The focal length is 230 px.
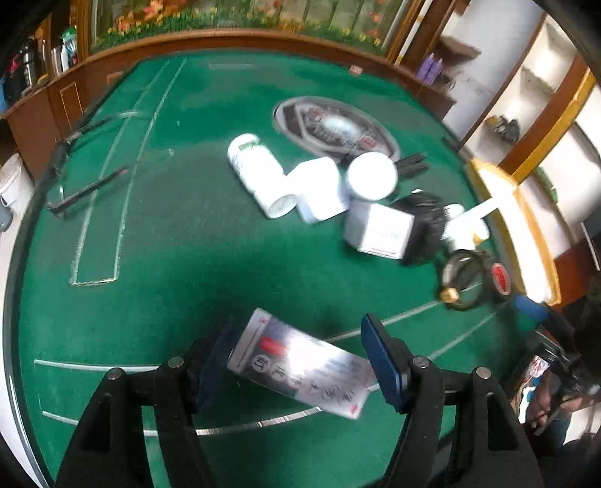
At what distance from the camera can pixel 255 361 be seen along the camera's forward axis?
130 millimetres

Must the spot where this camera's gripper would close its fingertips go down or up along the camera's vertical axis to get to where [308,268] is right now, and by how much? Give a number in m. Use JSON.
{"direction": "up", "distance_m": 0.024}

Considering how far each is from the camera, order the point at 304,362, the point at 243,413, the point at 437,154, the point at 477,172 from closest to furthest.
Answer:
1. the point at 243,413
2. the point at 304,362
3. the point at 477,172
4. the point at 437,154

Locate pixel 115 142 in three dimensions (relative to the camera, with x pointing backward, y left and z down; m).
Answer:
(-0.183, 0.214, -0.130)

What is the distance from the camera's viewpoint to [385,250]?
148 millimetres

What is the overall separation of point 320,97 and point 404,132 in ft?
0.539

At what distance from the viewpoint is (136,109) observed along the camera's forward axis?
0.719 feet

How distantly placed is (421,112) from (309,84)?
0.338 m

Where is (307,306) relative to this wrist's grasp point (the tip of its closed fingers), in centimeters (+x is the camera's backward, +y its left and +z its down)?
(-2.5, -0.6, 0.1)

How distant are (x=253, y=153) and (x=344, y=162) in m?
0.111

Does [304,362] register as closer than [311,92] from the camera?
Yes

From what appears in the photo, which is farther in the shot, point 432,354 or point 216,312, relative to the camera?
point 432,354

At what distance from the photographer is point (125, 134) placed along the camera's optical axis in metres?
0.191

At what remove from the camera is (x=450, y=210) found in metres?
0.220

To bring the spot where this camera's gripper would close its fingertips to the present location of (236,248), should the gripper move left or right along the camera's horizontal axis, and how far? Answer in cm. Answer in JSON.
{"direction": "left", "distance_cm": 4.4}

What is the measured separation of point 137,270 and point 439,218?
0.224 meters

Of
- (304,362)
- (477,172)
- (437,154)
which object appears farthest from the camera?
(437,154)

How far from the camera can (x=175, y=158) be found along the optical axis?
0.623 feet

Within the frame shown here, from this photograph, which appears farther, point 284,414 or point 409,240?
point 409,240

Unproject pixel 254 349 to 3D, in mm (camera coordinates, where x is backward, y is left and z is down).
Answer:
(-133, 27, 59)

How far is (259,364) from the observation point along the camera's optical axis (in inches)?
5.10

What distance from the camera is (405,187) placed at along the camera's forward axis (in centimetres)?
25.4

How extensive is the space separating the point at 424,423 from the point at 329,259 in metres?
0.141

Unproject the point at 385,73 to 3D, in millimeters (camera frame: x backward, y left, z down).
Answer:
(-1056, -552, -1145)

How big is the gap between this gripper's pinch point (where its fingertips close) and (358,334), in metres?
0.054

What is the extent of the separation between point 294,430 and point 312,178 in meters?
0.176

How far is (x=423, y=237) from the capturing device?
6.21 inches
